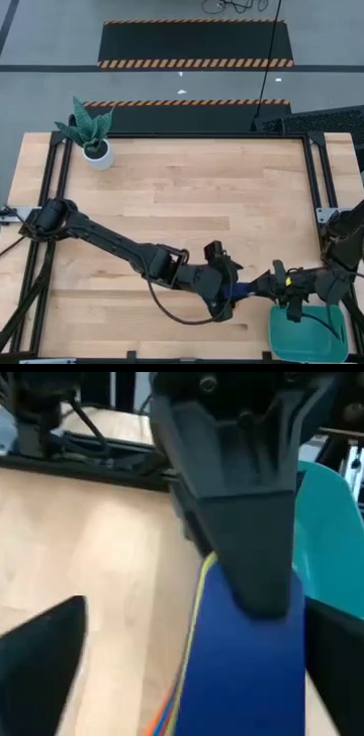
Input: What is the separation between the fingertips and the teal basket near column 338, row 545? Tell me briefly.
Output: About 0.292 meters straight-line.
